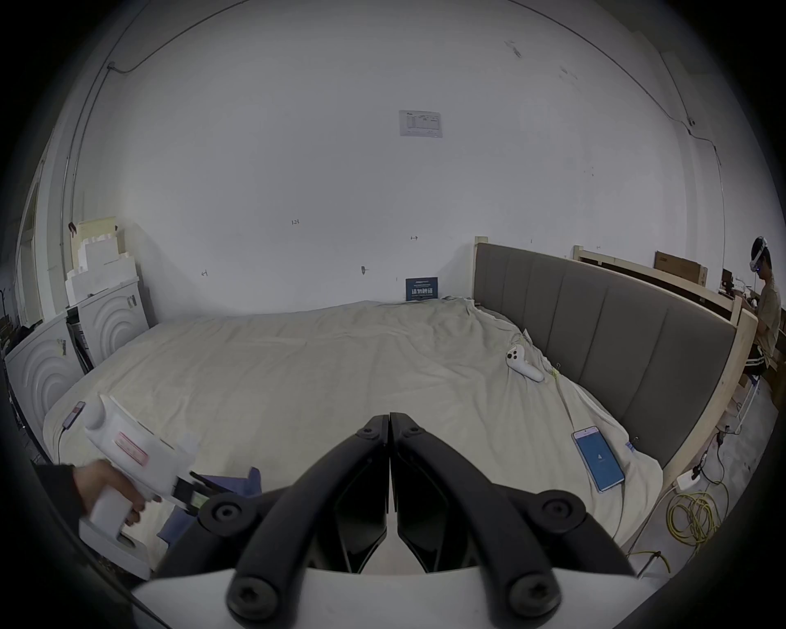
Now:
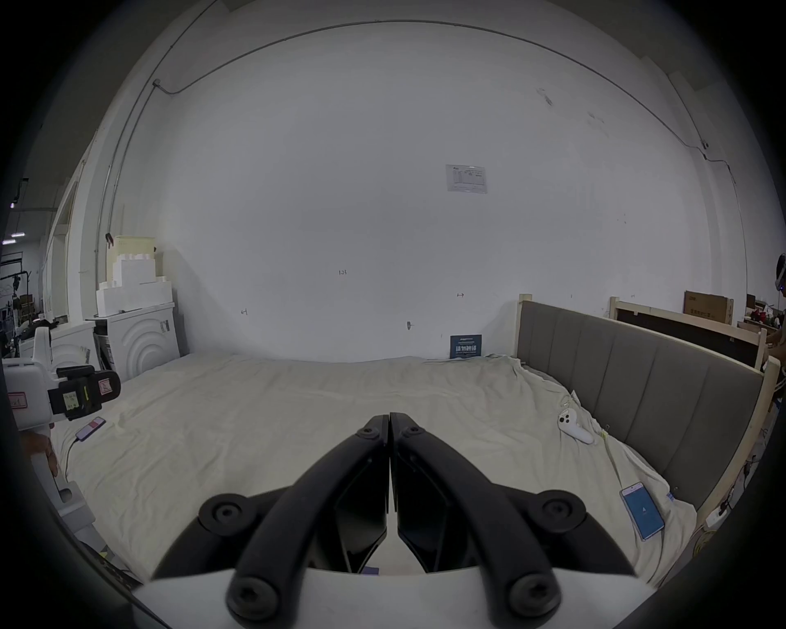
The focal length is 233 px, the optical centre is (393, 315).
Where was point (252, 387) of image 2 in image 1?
[214, 343]
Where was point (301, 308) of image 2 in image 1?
[258, 261]
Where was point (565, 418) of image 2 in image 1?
[513, 354]
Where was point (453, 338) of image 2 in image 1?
[409, 281]
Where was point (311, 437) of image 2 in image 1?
[263, 380]
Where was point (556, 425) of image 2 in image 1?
[503, 361]
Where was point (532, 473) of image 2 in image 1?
[474, 406]
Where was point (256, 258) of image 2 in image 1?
[212, 218]
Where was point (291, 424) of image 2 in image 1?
[246, 370]
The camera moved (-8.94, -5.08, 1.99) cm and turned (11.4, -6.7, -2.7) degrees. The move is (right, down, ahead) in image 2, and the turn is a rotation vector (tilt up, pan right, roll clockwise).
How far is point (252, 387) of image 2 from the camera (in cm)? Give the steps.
Same point in image 1: (214, 343)
Lens distortion: too large to triangulate
Depth by eye ≈ 81.1 cm
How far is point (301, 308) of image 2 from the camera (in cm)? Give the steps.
Same point in image 1: (258, 261)
Lens distortion: too large to triangulate
Depth by eye ≈ 119.8 cm
